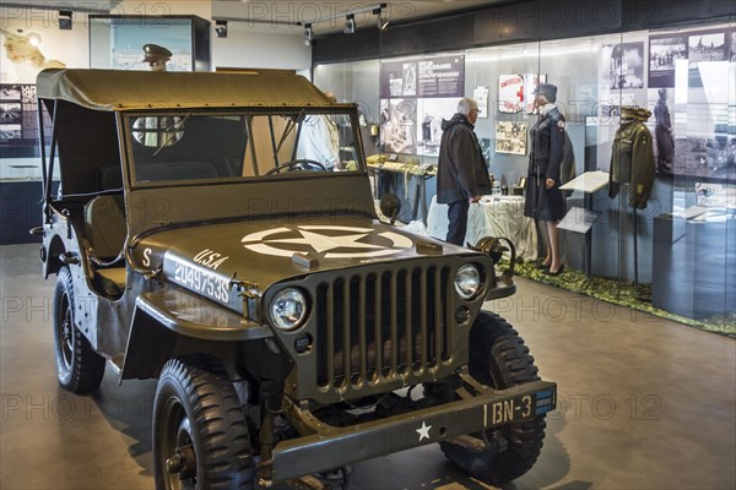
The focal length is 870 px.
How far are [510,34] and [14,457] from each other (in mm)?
7282

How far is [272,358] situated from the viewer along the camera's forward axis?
11.0 feet

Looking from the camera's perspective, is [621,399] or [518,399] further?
[621,399]

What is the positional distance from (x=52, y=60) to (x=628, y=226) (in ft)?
24.6

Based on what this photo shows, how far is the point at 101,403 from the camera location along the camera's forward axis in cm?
513

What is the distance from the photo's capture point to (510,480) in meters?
4.00

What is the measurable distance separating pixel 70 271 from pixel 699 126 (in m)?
5.12

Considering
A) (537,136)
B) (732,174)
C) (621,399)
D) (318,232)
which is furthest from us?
(537,136)

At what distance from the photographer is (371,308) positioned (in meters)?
3.34

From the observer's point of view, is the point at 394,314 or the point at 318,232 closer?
the point at 394,314

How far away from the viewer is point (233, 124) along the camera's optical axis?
4.46 metres

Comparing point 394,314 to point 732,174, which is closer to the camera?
point 394,314

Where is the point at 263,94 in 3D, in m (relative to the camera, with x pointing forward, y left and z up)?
(4.67, 0.56, 0.81)

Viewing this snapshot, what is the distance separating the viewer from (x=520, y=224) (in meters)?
9.63

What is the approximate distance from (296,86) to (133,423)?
2.09 metres

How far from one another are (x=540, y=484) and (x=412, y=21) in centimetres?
898

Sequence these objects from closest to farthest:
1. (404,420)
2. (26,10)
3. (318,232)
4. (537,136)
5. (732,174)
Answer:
(404,420), (318,232), (732,174), (537,136), (26,10)

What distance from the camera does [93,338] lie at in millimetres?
4586

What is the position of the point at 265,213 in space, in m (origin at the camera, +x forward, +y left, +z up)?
(4.38, 0.52, 0.16)

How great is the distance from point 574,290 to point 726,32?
2.77 metres

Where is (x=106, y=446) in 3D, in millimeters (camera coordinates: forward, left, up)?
(4469, 1349, -1040)

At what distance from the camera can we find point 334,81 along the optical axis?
1427cm

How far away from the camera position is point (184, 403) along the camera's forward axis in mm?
3285
